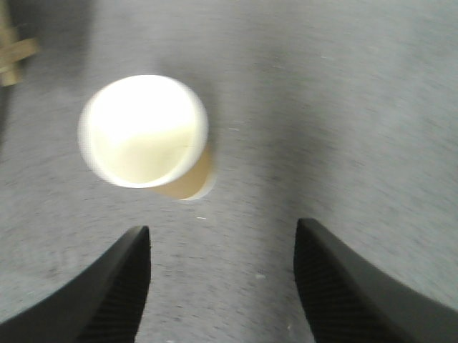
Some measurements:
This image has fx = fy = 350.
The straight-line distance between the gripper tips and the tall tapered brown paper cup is 18.8 cm.
